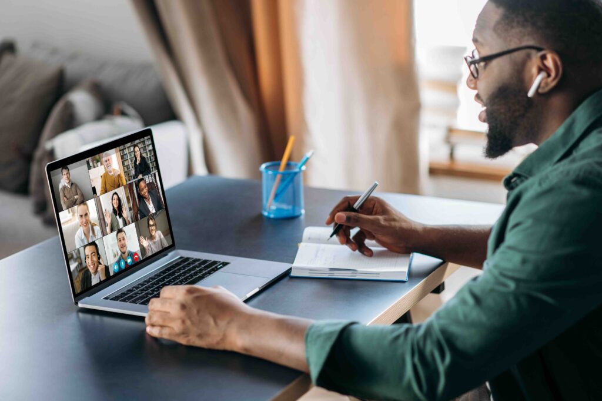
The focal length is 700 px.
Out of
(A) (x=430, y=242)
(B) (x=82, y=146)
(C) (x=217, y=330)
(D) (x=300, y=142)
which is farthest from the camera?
(D) (x=300, y=142)

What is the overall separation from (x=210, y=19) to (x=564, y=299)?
2292 mm

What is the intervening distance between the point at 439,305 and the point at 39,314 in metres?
1.57

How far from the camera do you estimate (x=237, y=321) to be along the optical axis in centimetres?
106

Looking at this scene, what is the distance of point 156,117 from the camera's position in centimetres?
305

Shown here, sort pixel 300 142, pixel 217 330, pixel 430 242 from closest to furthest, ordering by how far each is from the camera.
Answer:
pixel 217 330
pixel 430 242
pixel 300 142

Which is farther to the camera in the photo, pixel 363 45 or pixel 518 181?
pixel 363 45

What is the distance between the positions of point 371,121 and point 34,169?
137cm

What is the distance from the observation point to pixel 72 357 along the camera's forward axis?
1057 millimetres

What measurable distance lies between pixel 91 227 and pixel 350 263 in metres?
0.48

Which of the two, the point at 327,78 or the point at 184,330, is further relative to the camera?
the point at 327,78

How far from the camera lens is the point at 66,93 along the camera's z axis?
3.25m

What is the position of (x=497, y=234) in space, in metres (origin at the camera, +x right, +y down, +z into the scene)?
(0.29, 0.05, 1.03)

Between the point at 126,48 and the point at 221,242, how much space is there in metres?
2.30

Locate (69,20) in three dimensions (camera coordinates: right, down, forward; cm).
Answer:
(-120, -93, 365)

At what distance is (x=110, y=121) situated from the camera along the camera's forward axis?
2.71m

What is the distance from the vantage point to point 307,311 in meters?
1.16

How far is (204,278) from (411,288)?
0.38 meters

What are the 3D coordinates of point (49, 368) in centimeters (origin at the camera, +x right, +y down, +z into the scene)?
(-37, 24, 103)

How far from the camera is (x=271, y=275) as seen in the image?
130 centimetres

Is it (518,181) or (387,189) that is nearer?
(518,181)

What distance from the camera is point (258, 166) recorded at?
3045 millimetres

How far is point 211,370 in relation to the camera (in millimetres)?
1001
